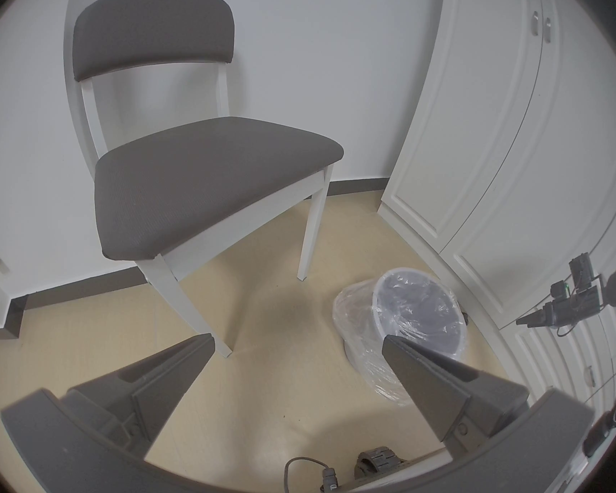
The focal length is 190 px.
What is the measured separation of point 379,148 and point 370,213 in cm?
37.3

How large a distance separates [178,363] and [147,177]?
0.711ft

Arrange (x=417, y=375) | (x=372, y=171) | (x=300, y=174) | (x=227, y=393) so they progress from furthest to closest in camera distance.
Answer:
(x=372, y=171), (x=227, y=393), (x=300, y=174), (x=417, y=375)

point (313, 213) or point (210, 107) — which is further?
point (210, 107)

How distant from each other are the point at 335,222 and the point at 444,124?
2.036ft

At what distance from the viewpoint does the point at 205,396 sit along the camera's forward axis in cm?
33.7

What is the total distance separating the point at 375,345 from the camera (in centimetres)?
29.4

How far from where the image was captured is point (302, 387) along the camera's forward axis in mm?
400

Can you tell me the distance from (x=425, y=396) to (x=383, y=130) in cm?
110.6

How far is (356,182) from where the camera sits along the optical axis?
41.16 inches

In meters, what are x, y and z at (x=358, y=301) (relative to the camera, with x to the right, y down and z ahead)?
(0.100, 0.109, 0.356)

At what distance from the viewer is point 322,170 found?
341mm

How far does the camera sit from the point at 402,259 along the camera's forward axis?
2.551 ft

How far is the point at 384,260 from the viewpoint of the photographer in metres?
0.755

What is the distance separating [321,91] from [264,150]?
23.83 inches

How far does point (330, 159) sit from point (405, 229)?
715 mm

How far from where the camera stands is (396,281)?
39.8 centimetres

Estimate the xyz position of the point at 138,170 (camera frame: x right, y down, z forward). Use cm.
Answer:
(-22.2, -10.1, 17.6)

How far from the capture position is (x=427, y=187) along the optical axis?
26.75 inches

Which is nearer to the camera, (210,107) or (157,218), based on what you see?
(157,218)

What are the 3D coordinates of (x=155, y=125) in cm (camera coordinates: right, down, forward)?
(-49.1, -40.0, 41.9)

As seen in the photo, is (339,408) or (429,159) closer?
(339,408)

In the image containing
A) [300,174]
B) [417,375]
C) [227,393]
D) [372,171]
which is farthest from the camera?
[372,171]
